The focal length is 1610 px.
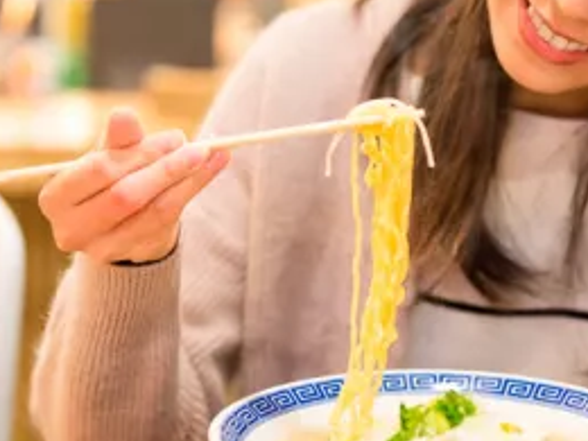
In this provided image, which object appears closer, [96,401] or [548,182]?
[96,401]

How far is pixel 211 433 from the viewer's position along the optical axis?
42.1 inches

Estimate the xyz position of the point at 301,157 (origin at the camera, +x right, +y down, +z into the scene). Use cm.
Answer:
(1, -6, 162)

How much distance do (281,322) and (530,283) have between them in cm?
25

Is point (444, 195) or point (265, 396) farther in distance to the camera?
point (444, 195)

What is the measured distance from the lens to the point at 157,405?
53.5 inches

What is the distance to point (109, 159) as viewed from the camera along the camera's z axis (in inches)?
44.0

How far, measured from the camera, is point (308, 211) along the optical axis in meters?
1.62

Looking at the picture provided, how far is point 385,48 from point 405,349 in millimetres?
304

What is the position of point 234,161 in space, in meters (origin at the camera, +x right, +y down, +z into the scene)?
(-0.06, -0.06, 1.63)

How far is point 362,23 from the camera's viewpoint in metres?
1.67

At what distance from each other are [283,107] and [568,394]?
55 cm

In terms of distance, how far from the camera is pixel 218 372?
157 centimetres

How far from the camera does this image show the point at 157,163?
112 centimetres

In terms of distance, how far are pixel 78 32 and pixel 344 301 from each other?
3307 mm

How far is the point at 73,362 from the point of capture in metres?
1.33

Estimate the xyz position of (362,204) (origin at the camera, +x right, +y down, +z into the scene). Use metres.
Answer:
(0.07, -0.02, 1.60)

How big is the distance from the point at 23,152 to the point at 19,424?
31.1 inches

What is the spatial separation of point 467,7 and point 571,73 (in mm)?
229

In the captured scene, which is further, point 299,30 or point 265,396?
point 299,30

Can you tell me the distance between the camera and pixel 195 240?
159 centimetres
